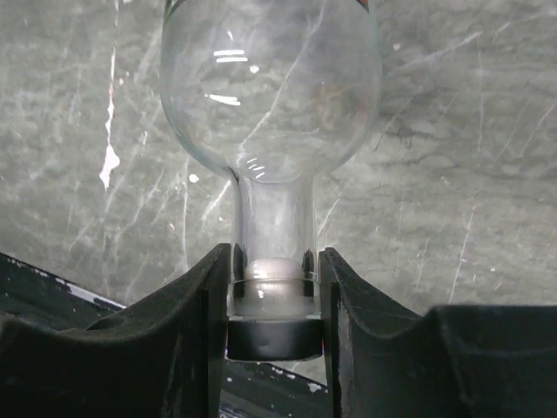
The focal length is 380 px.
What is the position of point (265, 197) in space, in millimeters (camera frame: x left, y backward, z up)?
(5, -137, 4)

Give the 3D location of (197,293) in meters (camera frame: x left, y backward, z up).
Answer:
(0.020, -0.095, -0.021)

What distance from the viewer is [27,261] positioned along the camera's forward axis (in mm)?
385

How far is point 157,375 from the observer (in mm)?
64

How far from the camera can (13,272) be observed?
39.4 cm

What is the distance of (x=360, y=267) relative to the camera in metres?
0.265

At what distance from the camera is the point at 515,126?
0.214 meters

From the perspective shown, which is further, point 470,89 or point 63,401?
point 470,89

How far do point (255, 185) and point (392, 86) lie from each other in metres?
0.141

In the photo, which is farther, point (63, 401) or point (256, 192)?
point (256, 192)

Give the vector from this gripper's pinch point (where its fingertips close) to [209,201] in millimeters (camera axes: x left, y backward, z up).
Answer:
(54, -147, 24)

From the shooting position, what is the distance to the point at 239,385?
0.322 m

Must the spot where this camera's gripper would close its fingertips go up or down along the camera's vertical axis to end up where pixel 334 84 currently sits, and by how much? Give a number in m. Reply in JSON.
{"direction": "up", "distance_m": 0.063}

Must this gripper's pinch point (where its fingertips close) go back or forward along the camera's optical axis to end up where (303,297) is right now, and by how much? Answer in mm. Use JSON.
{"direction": "back", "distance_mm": 22}

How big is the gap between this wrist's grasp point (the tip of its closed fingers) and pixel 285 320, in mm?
36

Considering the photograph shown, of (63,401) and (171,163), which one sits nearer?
(63,401)

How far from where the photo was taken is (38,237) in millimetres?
372

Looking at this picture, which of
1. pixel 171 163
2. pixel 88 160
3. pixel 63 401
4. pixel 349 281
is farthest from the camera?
pixel 88 160

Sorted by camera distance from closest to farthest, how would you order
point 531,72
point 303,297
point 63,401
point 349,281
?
point 63,401
point 349,281
point 303,297
point 531,72

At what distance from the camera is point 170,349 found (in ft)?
0.228

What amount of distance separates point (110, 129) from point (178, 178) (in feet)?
0.243

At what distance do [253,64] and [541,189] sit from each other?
18.9cm

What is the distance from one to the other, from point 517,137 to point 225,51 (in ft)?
0.587

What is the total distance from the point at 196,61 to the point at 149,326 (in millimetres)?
102

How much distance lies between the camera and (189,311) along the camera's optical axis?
0.085m

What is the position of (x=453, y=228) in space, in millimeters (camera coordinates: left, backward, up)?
(-113, -238, -13)

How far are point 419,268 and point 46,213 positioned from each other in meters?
0.334
